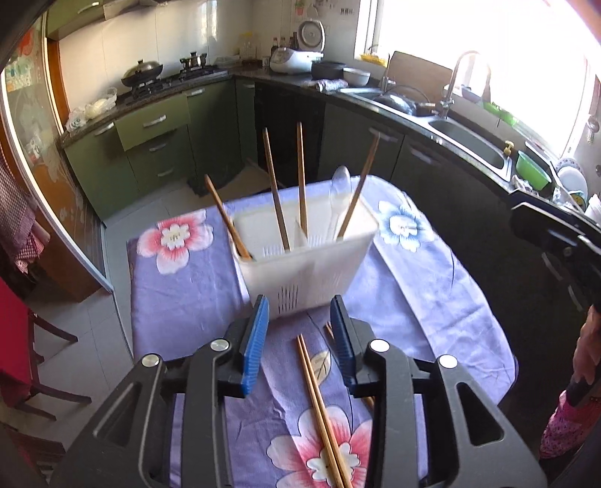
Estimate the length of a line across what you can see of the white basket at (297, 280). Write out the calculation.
Physical size: about 13.3 cm
Edge pixels: (240, 270), (377, 231)
Apparent size = sqrt((377 - 240)^2 + (270 - 231)^2) = 142 px
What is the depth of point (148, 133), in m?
1.080
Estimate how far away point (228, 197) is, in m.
1.589
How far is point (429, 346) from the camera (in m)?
0.292
